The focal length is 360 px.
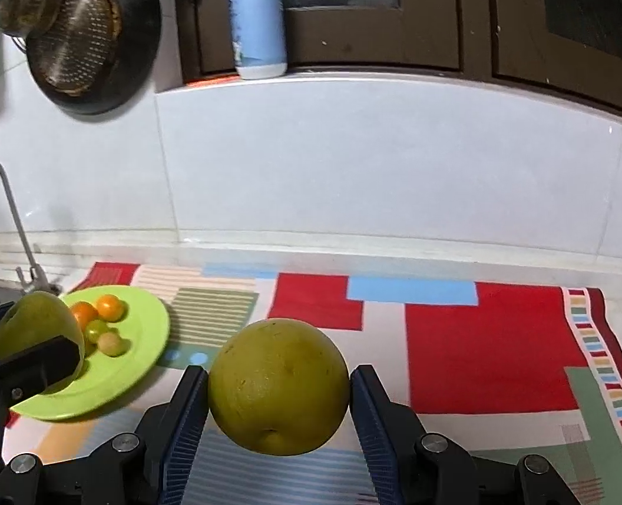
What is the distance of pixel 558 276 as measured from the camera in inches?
15.69

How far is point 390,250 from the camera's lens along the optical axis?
1.421ft

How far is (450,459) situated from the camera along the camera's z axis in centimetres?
6.9

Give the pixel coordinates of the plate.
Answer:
[133,341]

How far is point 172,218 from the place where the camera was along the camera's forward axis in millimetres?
467

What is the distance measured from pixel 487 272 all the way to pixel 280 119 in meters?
0.31

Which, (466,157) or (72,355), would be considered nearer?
(72,355)

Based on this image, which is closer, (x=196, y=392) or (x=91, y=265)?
(x=196, y=392)

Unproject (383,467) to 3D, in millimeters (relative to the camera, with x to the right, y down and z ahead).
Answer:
(19, 51, 75)

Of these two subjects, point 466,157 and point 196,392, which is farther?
point 466,157

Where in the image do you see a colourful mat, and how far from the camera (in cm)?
(480,341), 34.3 cm

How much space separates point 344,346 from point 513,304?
0.695 ft

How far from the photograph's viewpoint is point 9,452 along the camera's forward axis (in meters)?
0.20

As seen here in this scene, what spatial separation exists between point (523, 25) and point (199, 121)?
0.43 m

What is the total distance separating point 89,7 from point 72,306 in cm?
35.7

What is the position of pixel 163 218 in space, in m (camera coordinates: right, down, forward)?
(-0.202, -0.049, 0.469)

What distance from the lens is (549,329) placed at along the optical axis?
0.35 m

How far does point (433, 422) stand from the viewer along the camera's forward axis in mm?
265

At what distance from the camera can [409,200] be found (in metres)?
0.41
